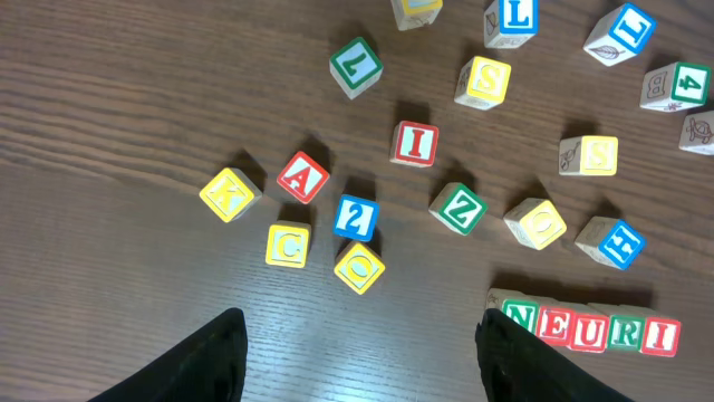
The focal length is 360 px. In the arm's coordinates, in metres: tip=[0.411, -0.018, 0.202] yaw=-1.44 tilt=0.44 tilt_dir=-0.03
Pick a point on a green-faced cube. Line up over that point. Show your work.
Green-faced cube: pixel (355, 65)
Spot straight below the gripper: (338, 236)
Offset right in the image ≈ 0.010 m
Offset up in the image ≈ 0.130 m
Image right, in the arm's axes = (cos(yaw), sin(yaw)) = (cos(-1.44), sin(-1.44)) = (0.130, -0.991)
Image up, in the arm's axes = (-sin(yaw), cos(yaw)) = (0.991, 0.130)
Move = offset right × image right + offset up × image up = 0.010 × (0.130, -0.991) + 0.130 × (0.991, 0.130) = (0.130, 0.007) m
Target = tip + move = (0.411, -0.018) + (0.130, 0.007) = (0.541, -0.011) m
Length of the move = √(0.130² + 0.007²) = 0.130 m
Lined up already (within 0.02 m)? 0.130 ≥ 0.02, so no
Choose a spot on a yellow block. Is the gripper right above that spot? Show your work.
Yellow block: pixel (360, 267)
Spot straight below the gripper: (338, 236)
Offset right in the image ≈ 0.016 m
Offset up in the image ≈ -0.020 m
Image right, in the arm's axes = (cos(yaw), sin(yaw)) = (cos(-1.44), sin(-1.44)) = (0.130, -0.991)
Image up, in the arm's axes = (-sin(yaw), cos(yaw)) = (0.991, 0.130)
Move = offset right × image right + offset up × image up = 0.016 × (0.130, -0.991) + (-0.020) × (0.991, 0.130) = (-0.018, -0.018) m
Target = tip + move = (0.411, -0.018) + (-0.018, -0.018) = (0.393, -0.036) m
Length of the move = √((-0.018)² + (-0.018)²) = 0.025 m
Lined up (within 0.02 m)? 0.025 ≥ 0.02, so no
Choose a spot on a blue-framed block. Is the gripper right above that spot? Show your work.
Blue-framed block: pixel (350, 232)
Spot straight below the gripper: (338, 236)
Offset right in the image ≈ 0.009 m
Offset up in the image ≈ 0.006 m
Image right, in the arm's axes = (cos(yaw), sin(yaw)) = (cos(-1.44), sin(-1.44)) = (0.130, -0.991)
Image up, in the arm's axes = (-sin(yaw), cos(yaw)) = (0.991, 0.130)
Move = offset right × image right + offset up × image up = 0.009 × (0.130, -0.991) + 0.006 × (0.991, 0.130) = (0.007, -0.008) m
Target = tip + move = (0.411, -0.018) + (0.007, -0.008) = (0.418, -0.026) m
Length of the move = √(0.007² + (-0.008)²) = 0.011 m
Lined up (within 0.02 m)? 0.011 < 0.02, so yes
